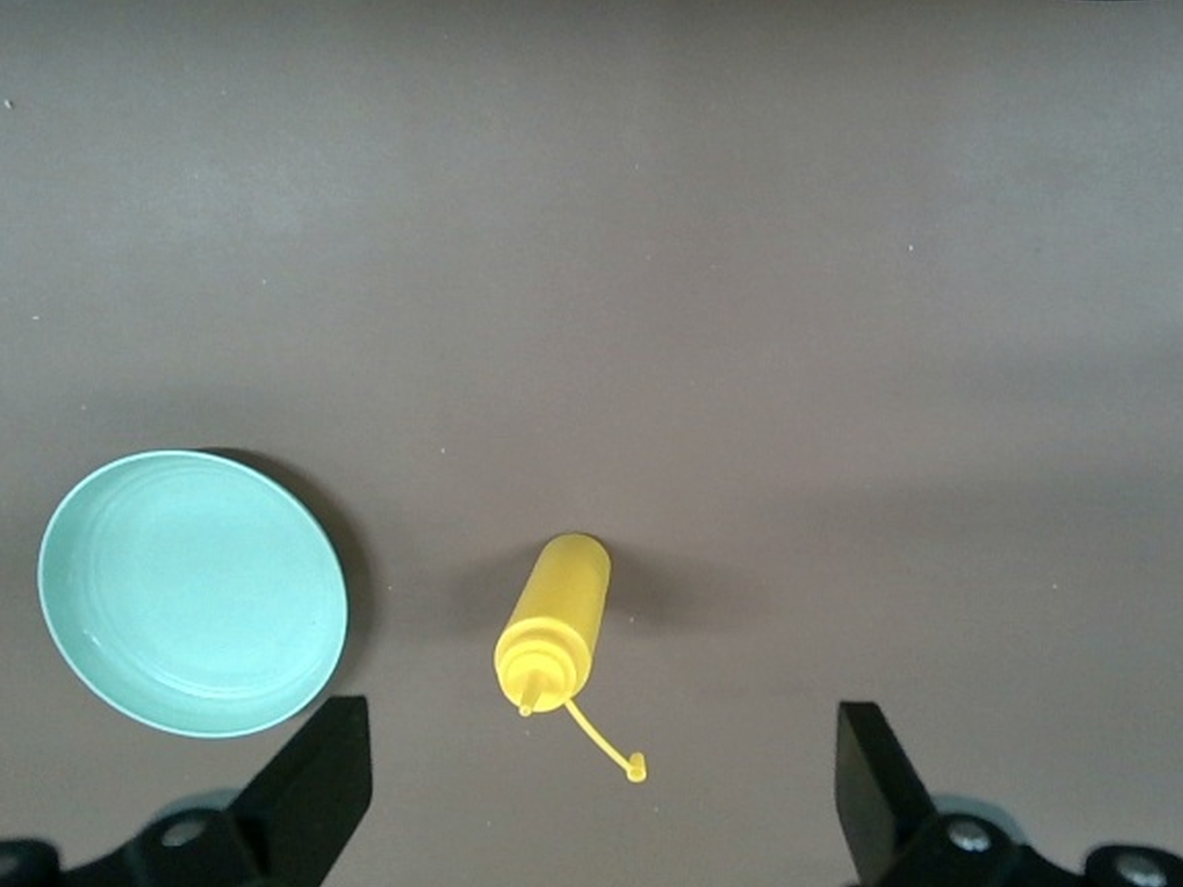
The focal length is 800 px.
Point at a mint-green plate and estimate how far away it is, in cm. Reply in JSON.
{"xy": [194, 595], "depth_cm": 52.8}
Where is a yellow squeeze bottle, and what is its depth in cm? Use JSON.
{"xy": [546, 643], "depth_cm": 38.0}
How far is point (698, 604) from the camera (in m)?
0.528
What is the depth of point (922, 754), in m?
0.548
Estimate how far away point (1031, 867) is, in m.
0.102
